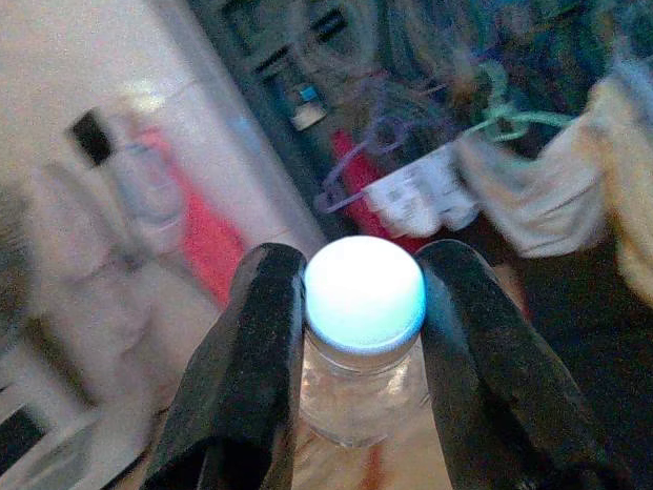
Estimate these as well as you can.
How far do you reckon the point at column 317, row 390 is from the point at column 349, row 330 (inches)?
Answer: Around 1.3 in.
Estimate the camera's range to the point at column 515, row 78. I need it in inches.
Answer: Somewhere near 22.3 in.
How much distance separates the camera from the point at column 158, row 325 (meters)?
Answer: Roughly 0.833 m.
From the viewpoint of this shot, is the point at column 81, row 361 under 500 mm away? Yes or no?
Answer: No
